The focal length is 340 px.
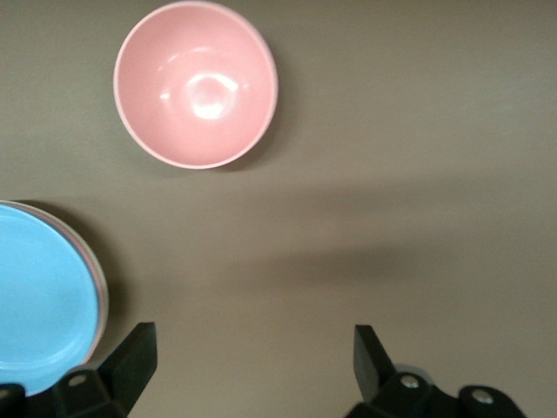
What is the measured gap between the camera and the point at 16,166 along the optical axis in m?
0.338

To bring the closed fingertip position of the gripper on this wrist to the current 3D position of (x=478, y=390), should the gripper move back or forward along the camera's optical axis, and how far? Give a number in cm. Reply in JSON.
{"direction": "back", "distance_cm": 6.6}

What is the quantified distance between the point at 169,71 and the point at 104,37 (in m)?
0.075

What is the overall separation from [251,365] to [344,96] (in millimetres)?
308

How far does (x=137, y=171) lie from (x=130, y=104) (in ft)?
0.242

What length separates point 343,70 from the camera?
33.2 cm

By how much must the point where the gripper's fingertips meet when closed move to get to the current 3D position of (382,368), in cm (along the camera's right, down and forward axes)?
(4.6, -0.6, -4.9)

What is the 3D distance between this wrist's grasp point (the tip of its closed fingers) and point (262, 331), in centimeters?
22.2

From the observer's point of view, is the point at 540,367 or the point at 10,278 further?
the point at 540,367

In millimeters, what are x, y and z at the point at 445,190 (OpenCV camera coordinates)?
(172, -21, 351)

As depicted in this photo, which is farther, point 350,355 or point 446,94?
point 350,355

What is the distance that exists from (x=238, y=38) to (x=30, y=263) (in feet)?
1.001

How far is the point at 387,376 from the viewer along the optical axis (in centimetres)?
11.2

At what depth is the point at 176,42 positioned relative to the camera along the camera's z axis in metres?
0.303

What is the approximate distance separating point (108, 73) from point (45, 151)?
10.2 cm

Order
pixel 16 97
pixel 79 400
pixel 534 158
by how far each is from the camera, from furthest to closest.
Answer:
pixel 534 158
pixel 16 97
pixel 79 400

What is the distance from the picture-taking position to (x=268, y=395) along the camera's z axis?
0.385 meters

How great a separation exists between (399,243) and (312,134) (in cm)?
14.8

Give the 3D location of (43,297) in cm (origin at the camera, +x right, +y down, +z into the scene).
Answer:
(-24.9, 9.1, 34.9)

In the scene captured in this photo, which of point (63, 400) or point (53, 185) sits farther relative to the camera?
point (53, 185)

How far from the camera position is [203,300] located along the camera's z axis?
1.199 ft

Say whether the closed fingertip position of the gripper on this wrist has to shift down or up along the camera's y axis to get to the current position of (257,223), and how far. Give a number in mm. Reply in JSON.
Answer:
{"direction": "up", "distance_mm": 46}

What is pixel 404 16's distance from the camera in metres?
0.327

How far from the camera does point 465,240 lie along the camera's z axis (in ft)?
1.184

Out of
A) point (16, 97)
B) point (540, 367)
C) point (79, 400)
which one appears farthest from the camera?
point (540, 367)

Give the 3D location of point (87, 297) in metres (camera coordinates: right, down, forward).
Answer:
(-0.198, 0.089, 0.343)

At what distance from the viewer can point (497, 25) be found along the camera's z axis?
330mm
